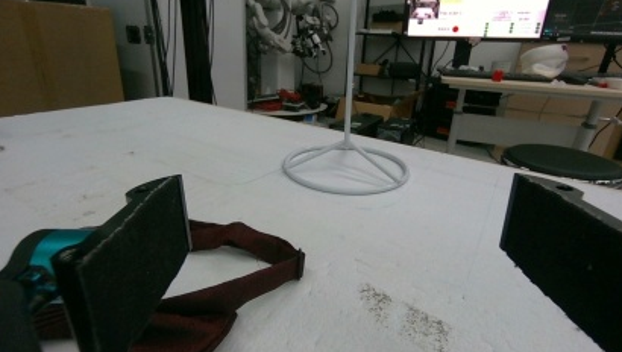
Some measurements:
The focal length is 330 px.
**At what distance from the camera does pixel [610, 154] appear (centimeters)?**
202 cm

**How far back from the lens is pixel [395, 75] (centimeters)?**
311 cm

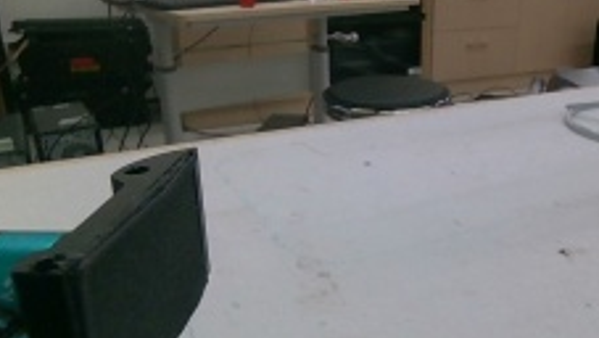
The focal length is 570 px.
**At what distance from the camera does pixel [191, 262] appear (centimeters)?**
9 cm

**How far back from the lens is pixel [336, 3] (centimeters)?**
158 cm

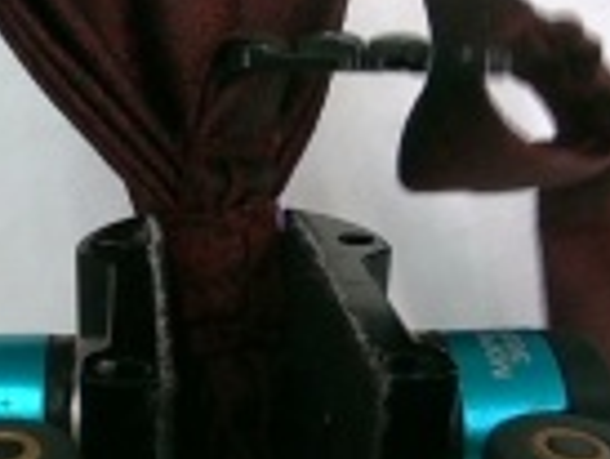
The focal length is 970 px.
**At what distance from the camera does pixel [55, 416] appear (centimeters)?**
8 cm

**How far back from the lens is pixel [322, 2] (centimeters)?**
13 cm

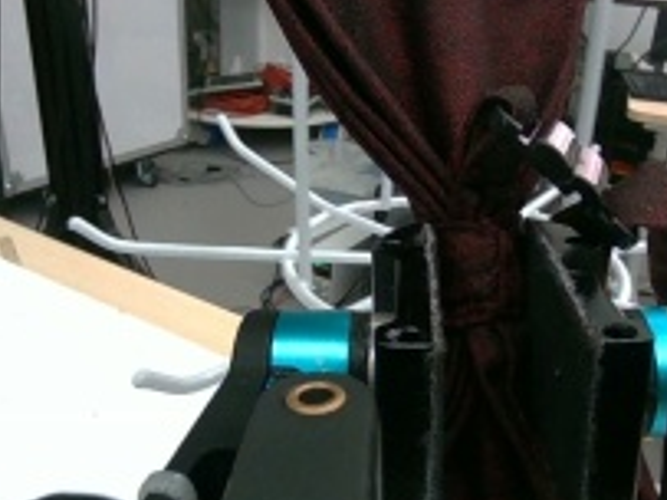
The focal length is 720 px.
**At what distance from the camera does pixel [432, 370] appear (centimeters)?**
8 cm

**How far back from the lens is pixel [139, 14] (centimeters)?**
244 cm

